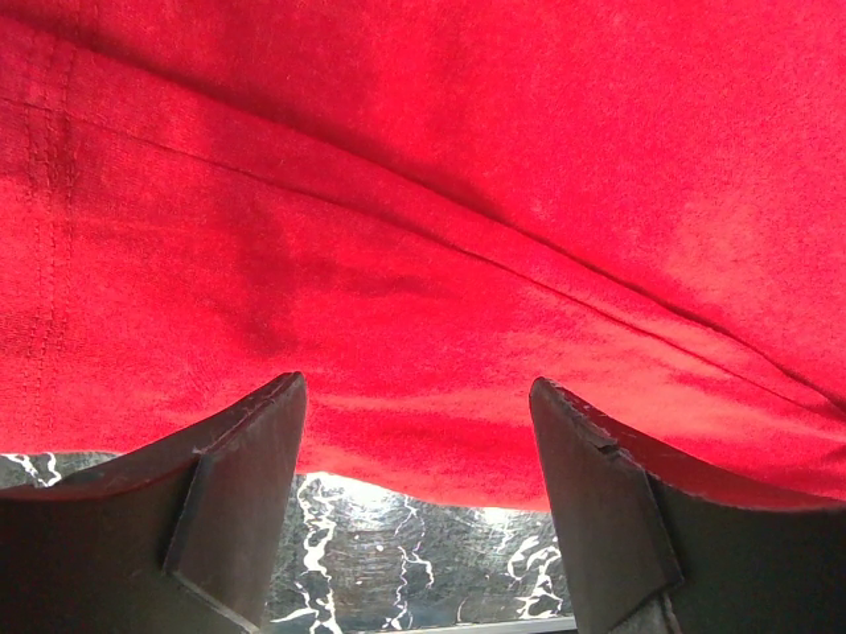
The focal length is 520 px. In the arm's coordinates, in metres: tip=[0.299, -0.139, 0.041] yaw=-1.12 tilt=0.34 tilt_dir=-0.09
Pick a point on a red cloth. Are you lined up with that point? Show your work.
Red cloth: at (427, 205)
Where the gripper would land: (404, 335)
Offset right in the picture ~ 0.008 m
Offset up in the picture ~ 0.044 m
Picture right, in the arm's axes = (cos(yaw), sin(yaw)) = (cos(-1.12), sin(-1.12)) = (0.436, -0.900)
Picture up, in the arm's axes = (-sin(yaw), cos(yaw)) = (0.900, 0.436)
Move = offset right * picture right + offset up * picture up = 0.008 * (0.436, -0.900) + 0.044 * (0.900, 0.436) = (0.043, 0.012) m
New position = tip + move = (0.299, -0.139) + (0.043, 0.012) = (0.342, -0.127) m
Distance to move = sqrt(0.043**2 + 0.012**2) = 0.045 m
Lined up (within 0.02 m)? 0.045 >= 0.02, so no
